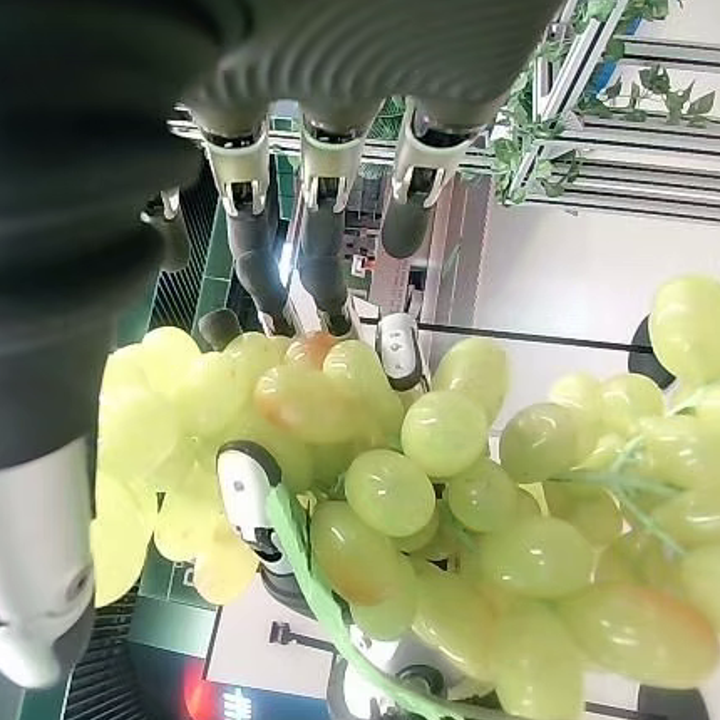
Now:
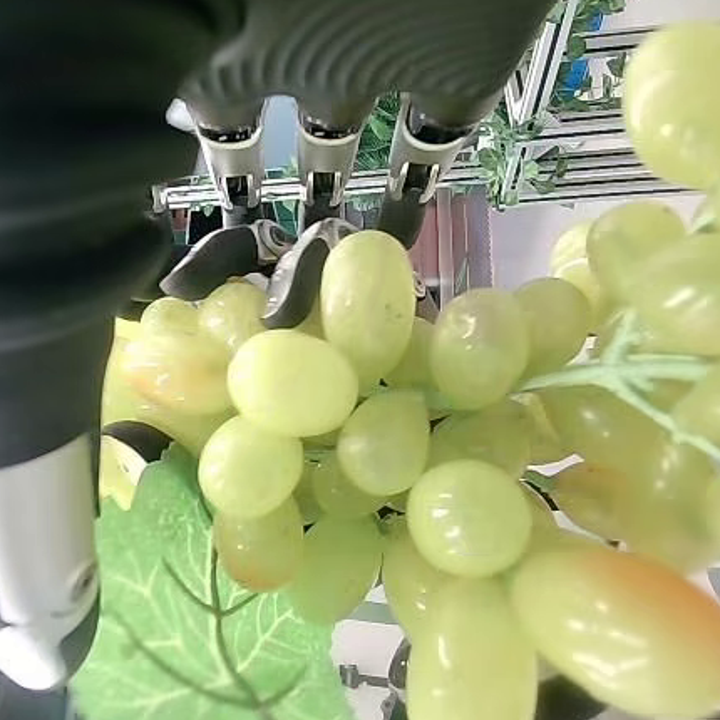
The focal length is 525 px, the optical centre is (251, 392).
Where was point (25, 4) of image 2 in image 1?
on the gripper
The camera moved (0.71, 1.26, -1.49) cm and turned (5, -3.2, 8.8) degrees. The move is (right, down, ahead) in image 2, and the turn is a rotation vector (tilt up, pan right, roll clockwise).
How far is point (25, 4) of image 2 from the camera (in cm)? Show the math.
In image 1: it moves with the camera, so can't triangulate
Depth ~ 4.2 cm
